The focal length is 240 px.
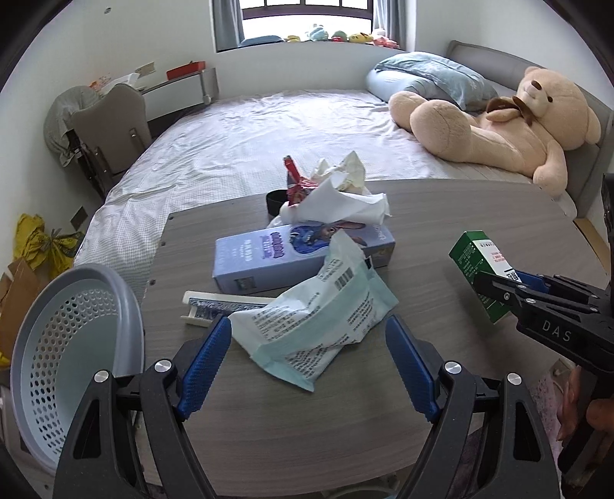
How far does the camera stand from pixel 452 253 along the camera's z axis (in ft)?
0.61

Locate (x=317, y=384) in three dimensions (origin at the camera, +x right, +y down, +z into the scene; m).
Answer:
(0.007, 0.085, 0.149)

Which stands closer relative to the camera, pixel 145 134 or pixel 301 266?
pixel 301 266

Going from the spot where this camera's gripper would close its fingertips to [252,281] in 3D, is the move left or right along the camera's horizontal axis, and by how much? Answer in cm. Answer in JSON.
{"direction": "left", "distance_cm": 4.5}

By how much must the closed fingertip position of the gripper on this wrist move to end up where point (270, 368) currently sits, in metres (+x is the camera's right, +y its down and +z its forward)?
(-0.024, 0.035, 0.014)

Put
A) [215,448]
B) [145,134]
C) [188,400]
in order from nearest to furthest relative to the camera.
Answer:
1. [188,400]
2. [215,448]
3. [145,134]

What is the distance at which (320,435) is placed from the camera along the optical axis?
0.12 m

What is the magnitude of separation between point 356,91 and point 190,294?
1729mm

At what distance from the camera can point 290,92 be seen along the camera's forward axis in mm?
1234

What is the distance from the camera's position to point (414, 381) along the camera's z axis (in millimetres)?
76

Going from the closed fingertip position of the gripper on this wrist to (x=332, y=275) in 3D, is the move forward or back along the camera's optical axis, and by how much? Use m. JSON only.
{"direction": "forward", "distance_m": 0.022}

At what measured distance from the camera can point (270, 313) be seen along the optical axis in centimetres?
14.3

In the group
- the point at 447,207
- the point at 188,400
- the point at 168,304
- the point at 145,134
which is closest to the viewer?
the point at 188,400

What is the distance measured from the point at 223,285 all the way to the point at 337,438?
0.14 meters

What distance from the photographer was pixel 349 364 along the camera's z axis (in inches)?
6.21

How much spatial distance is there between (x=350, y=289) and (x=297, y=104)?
3.865 ft

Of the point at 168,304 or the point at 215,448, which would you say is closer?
the point at 215,448

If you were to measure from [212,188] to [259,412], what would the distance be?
47.8 cm

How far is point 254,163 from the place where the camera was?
55.3 cm

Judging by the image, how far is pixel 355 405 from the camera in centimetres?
13.8

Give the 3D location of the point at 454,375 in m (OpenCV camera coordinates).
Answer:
(0.052, 0.040, 0.064)

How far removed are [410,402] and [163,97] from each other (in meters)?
1.53

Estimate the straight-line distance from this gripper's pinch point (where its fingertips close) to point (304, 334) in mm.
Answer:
14

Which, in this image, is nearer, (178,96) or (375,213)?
(375,213)

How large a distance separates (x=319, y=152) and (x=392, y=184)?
34.7 cm

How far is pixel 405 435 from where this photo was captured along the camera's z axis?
0.12 meters

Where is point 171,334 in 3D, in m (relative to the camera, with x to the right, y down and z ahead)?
(-0.118, 0.063, 0.174)
